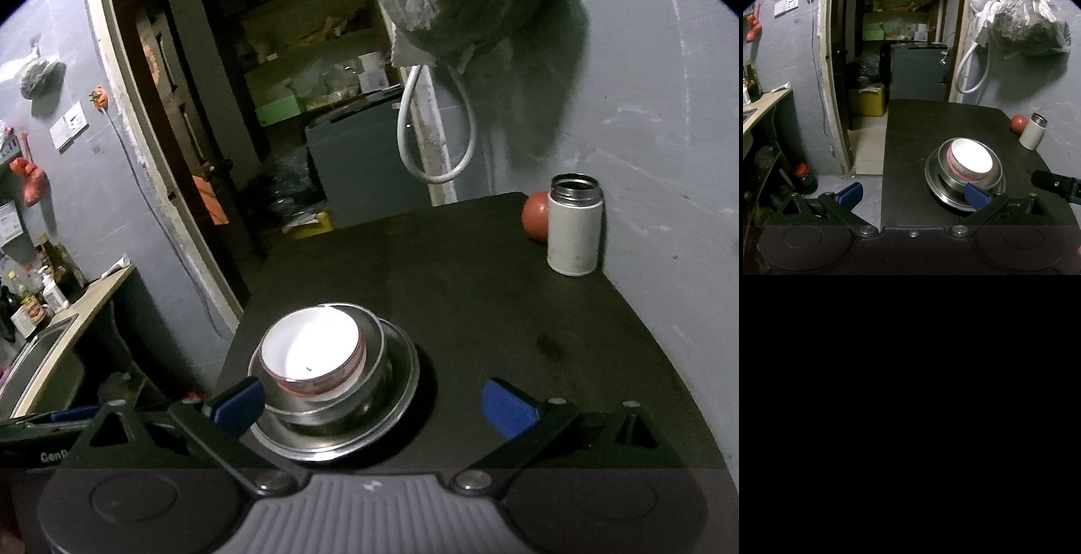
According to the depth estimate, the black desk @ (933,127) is 45.6 cm from the camera.
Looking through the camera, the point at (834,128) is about 91.5 cm away.
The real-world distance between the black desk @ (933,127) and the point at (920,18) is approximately 176.9 cm.
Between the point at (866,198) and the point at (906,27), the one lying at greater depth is the point at (906,27).
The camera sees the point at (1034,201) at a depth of 7.5 cm.
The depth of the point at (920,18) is 143.8 cm.
